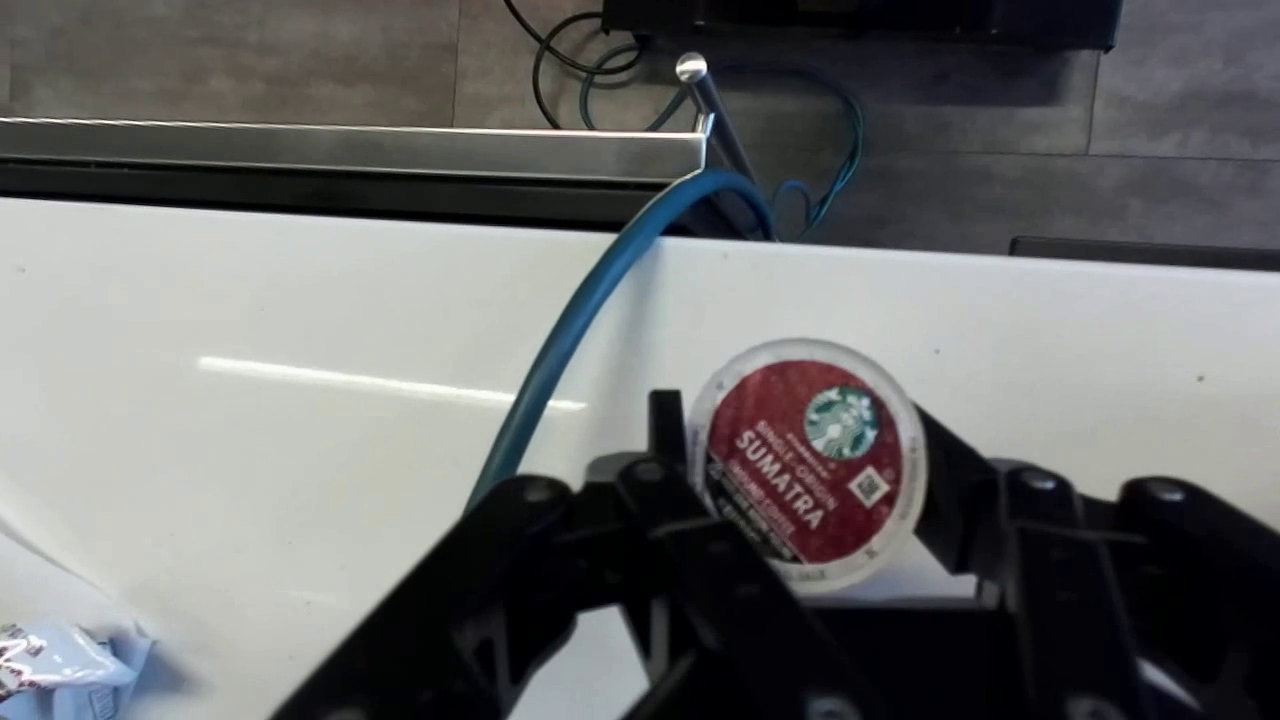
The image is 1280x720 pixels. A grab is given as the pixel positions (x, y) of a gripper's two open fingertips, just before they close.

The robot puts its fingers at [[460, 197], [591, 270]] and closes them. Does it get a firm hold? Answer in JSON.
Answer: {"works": false, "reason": "finger_hits_object"}

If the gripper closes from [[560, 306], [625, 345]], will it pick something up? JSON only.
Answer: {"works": true}

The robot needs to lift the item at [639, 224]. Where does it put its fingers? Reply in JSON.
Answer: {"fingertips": [[543, 318], [632, 359]]}

